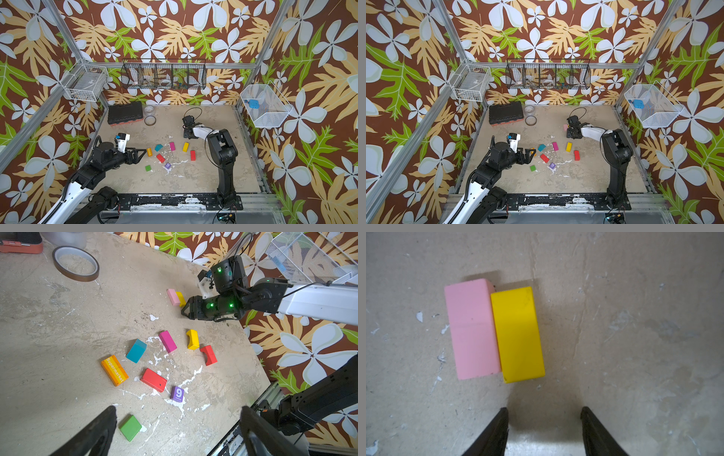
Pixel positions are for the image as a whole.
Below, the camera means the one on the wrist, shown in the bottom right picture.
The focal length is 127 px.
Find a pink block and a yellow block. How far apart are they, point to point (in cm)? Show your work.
Pink block: at (472, 329), depth ≈ 8.6 cm
Yellow block: at (519, 335), depth ≈ 8.5 cm
Offset in the image plane ≈ 3.2 cm
Depth offset = 8.6 - 8.5 = 0.1 cm
Total distance = √(offset in the image plane² + depth offset²) = √(3.2² + 0.1²) = 3.2 cm
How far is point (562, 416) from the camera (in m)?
0.099
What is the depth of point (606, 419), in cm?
9.9
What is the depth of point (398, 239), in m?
0.100
